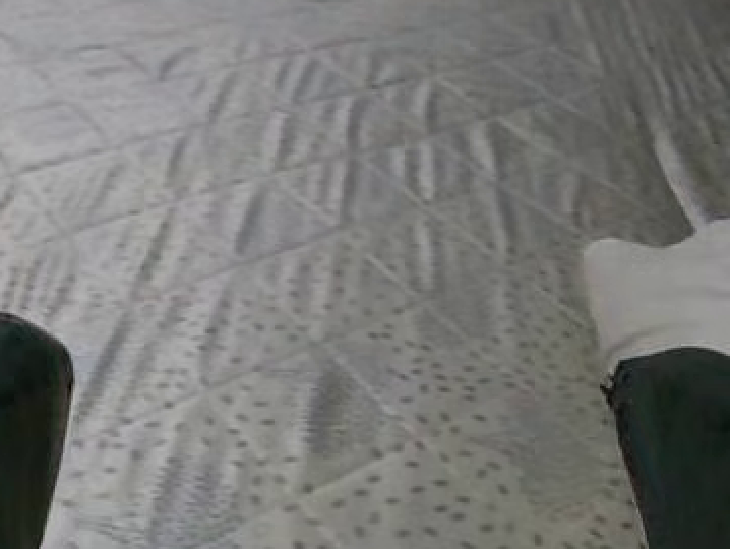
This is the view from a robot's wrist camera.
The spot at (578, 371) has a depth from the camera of 24.7 in.
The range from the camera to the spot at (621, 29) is 44.2 in.
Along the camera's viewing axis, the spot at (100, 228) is 25.7 in out.
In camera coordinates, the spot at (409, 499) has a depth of 20.0 in.
